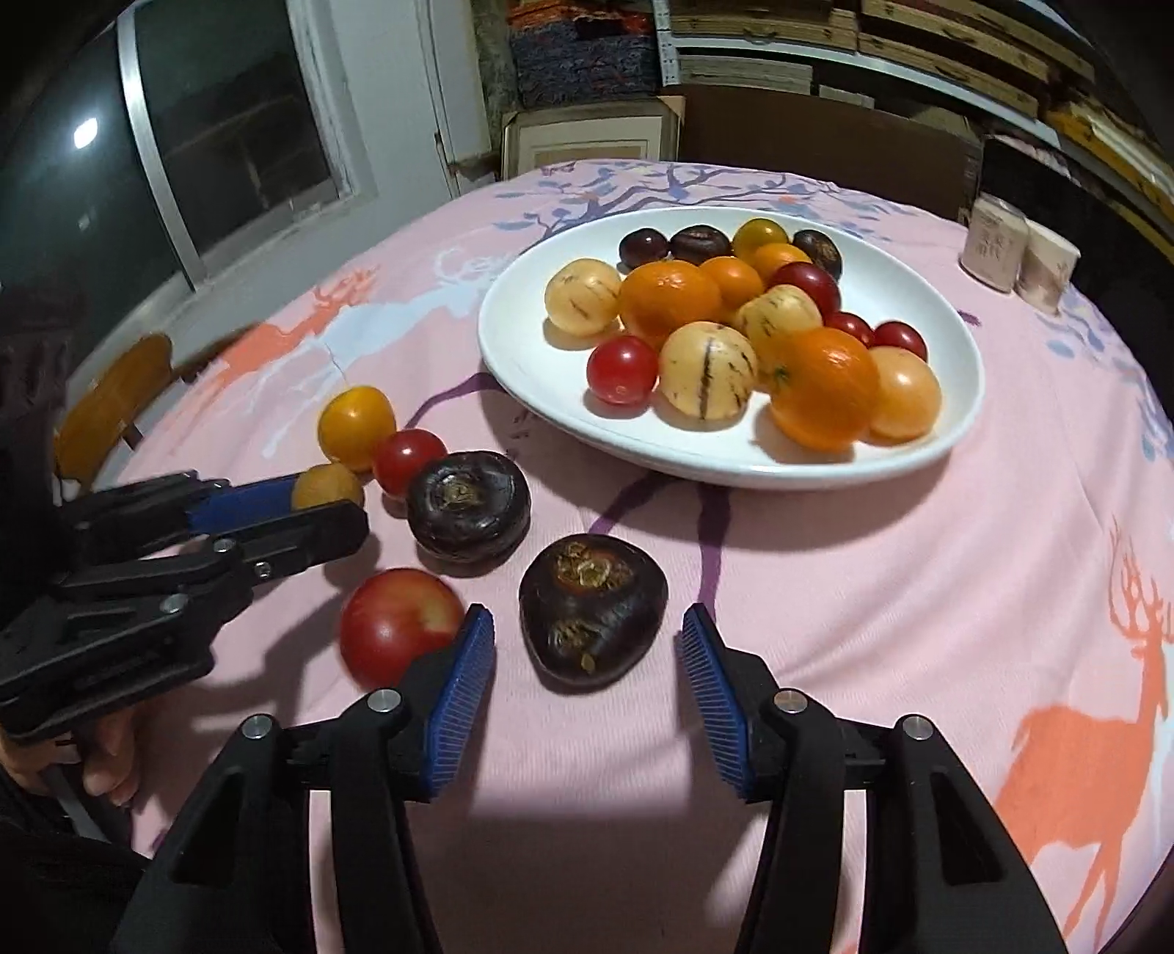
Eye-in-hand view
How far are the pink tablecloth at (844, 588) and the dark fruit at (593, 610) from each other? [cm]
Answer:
8.5 cm
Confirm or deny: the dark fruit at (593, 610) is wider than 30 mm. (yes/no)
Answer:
yes
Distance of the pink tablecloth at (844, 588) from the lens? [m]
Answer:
0.131 m
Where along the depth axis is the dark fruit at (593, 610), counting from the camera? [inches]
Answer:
4.6 in
